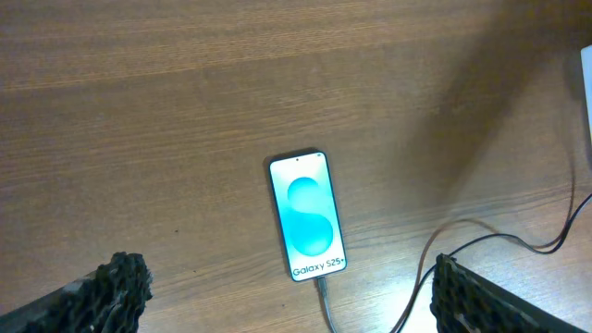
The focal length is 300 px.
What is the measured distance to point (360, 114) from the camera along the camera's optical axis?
0.404 meters

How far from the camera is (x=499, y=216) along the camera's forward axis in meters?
0.443

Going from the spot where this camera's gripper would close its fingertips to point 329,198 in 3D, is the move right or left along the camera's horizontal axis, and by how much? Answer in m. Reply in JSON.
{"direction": "right", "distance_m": 0.044}

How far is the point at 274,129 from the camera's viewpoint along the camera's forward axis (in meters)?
0.384

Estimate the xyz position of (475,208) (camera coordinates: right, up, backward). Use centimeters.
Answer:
(26.2, -6.1, -43.6)

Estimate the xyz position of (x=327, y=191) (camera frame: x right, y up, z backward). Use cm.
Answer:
(4.0, -3.1, -38.8)

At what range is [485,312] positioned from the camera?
0.072 m

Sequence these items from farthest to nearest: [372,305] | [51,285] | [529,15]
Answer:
[529,15], [372,305], [51,285]

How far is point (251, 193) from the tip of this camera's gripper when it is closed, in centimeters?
28.9

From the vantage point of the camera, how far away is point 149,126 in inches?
14.09

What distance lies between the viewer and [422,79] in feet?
1.377

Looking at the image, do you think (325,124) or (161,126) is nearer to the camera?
(161,126)

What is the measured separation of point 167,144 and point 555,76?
57.6 centimetres

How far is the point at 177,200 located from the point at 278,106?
17.1 cm

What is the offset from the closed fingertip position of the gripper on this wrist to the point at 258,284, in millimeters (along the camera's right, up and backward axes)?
(-47, -115, -286)

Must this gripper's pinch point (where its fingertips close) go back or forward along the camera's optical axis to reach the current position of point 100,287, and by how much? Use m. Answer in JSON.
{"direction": "back", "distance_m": 0.023}

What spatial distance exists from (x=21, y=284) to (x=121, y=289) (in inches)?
14.89

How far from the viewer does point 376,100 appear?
1.339 ft

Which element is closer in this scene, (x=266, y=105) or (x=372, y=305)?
(x=266, y=105)

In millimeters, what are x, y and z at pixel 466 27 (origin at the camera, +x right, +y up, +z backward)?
(247, 203, -432)

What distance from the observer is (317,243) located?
0.385m

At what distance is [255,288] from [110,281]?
0.329 meters

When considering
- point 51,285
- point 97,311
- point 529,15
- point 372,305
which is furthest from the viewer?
point 529,15

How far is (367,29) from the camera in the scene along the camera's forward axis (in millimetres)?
405

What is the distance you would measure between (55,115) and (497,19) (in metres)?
0.603

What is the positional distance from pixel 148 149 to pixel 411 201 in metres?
0.349
